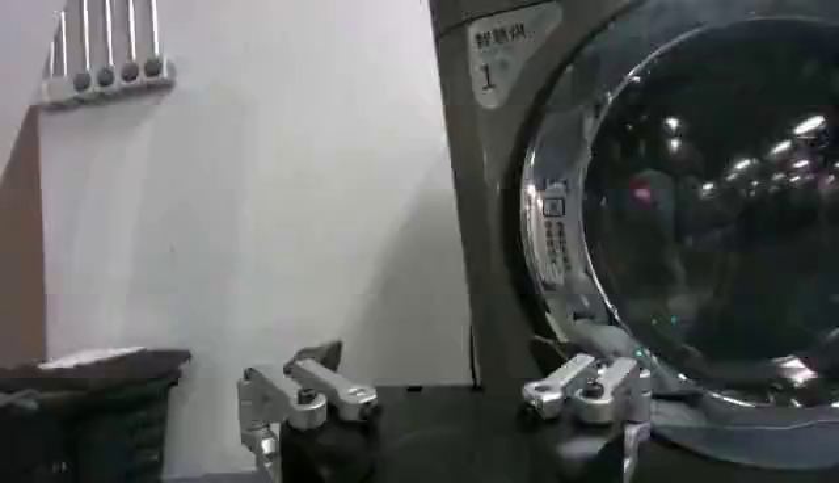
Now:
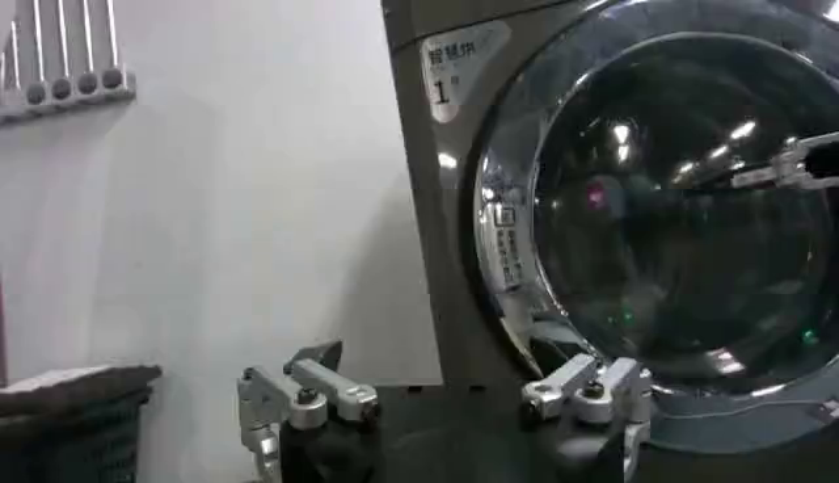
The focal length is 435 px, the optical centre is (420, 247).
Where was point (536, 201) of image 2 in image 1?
[584, 194]
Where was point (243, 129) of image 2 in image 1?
[277, 118]
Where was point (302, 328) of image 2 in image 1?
[329, 319]
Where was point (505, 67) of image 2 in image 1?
[556, 52]
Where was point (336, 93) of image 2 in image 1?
[370, 84]
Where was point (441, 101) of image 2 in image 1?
[487, 86]
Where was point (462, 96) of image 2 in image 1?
[510, 81]
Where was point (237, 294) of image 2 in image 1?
[267, 283]
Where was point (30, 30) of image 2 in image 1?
[78, 20]
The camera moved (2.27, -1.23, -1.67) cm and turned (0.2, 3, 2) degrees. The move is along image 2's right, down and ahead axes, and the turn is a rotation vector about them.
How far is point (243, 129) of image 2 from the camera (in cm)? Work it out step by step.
Match in image 1: (277, 118)
Lens distortion: small
With the camera's turn undone = (277, 118) rotated by (-0.2, -3, -2) degrees = (247, 123)
Disparity in y = 123 - 129 = -6 px, too small to triangulate
Estimated depth ≈ 139.9 cm
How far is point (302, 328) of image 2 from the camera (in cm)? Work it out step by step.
Match in image 1: (329, 319)
Lens distortion: small
With the camera's turn undone = (329, 319) rotated by (-0.2, -3, -2) degrees = (308, 325)
Disparity in x = 308 - 302 = 6 px, too small to triangulate
Estimated depth ≈ 132.0 cm
